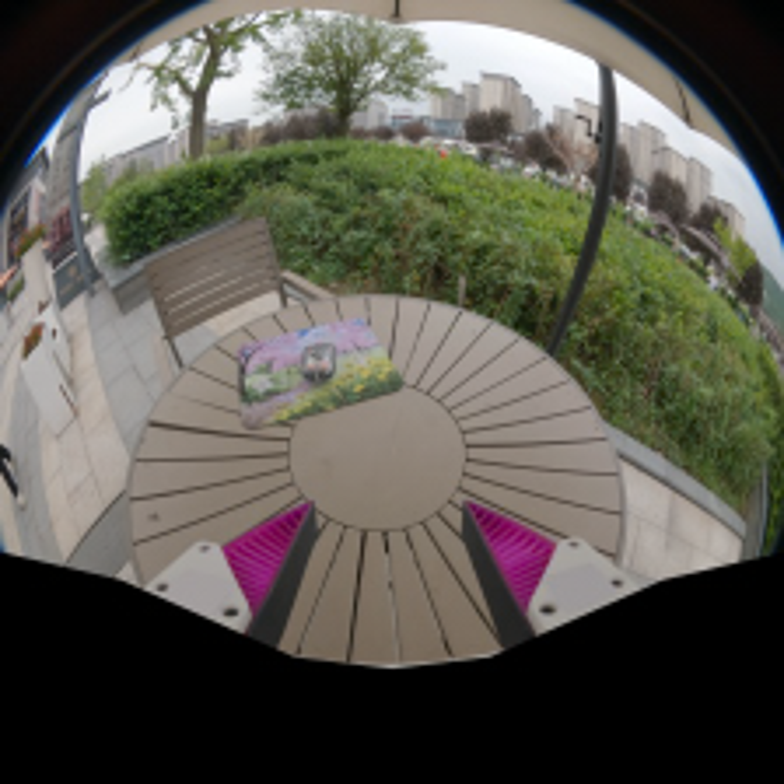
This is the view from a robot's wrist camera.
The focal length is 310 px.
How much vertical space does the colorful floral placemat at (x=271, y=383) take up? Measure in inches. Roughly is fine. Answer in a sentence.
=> As it sits, the colorful floral placemat at (x=271, y=383) is 1 in tall.
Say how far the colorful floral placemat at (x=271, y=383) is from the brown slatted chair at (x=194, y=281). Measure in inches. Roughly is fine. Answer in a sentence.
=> The straight-line distance between the colorful floral placemat at (x=271, y=383) and the brown slatted chair at (x=194, y=281) is 27 in.
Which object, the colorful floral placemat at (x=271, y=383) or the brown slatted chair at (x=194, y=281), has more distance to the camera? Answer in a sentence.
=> From the camera's viewpoint, the farther of the colorful floral placemat at (x=271, y=383) and the brown slatted chair at (x=194, y=281) is the brown slatted chair.
